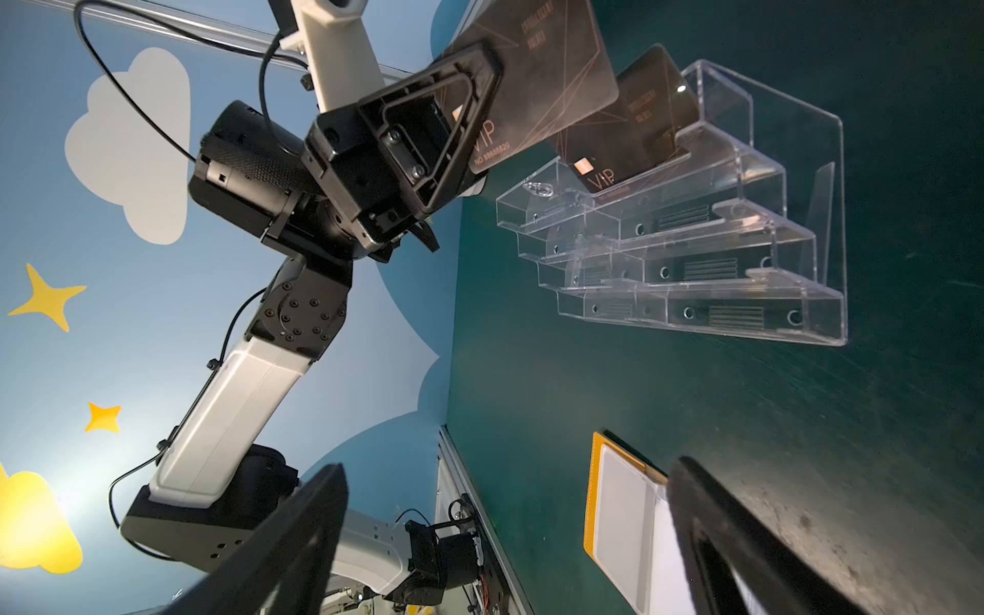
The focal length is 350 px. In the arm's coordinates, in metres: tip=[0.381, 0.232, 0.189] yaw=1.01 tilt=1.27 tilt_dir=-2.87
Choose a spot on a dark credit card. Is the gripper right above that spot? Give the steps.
Dark credit card: at (620, 142)
Where the gripper would land: (841, 429)
Error right in the image: about -0.029 m
Error up in the image: about 0.138 m
Image right, in the arm's axes = (cos(yaw), sin(yaw)) = (cos(1.01), sin(1.01)) = (0.532, 0.847)
Image up, in the arm's axes = (-sin(yaw), cos(yaw)) = (-0.847, 0.532)
Move = error right * image right + error up * image up = -0.029 * (0.532, 0.847) + 0.138 * (-0.847, 0.532) = (-0.132, 0.049) m
New position = tip + move = (0.381, 0.232) + (-0.132, 0.049) = (0.249, 0.281) m
Length of the move = sqrt((-0.132)^2 + 0.049^2) = 0.141 m
Lined up (within 0.02 m)? 0.141 >= 0.02, so no
